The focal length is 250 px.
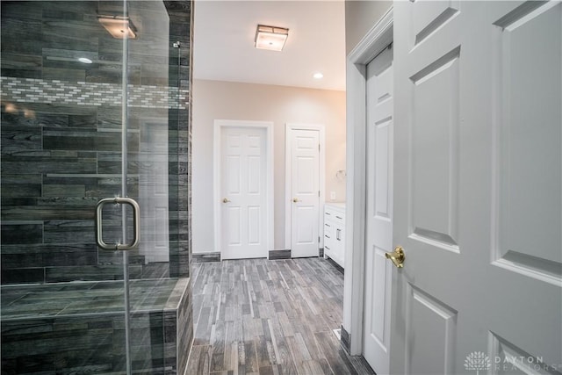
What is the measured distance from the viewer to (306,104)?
404 centimetres

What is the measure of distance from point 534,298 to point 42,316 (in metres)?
2.07

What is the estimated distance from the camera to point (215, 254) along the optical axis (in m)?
3.82

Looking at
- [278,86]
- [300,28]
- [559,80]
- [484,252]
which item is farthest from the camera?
[278,86]

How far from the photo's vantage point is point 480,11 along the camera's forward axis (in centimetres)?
65

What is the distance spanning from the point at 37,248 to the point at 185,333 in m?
1.06

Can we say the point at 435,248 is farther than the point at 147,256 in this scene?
No

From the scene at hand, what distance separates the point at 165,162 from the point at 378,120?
4.76 feet

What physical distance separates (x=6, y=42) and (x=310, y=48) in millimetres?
2473

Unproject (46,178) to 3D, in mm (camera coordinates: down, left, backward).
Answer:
(-55, 1473, -1592)

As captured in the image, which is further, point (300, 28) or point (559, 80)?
point (300, 28)

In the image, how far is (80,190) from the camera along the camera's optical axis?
1617mm

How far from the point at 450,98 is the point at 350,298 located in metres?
1.47

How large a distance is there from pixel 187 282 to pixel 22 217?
1059 millimetres

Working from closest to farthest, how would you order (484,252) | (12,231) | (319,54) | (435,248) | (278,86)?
(484,252) → (435,248) → (12,231) → (319,54) → (278,86)

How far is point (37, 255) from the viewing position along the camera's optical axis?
1580 millimetres

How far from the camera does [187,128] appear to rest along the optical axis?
181 centimetres

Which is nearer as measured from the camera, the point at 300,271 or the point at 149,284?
the point at 149,284

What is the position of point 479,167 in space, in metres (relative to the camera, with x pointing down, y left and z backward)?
(-0.05, -0.51, -0.66)

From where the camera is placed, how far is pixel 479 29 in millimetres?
653

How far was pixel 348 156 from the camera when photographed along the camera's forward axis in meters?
1.84

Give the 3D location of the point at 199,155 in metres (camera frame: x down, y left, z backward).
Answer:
(-0.48, 1.21, -3.77)

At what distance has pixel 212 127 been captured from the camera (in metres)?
3.78
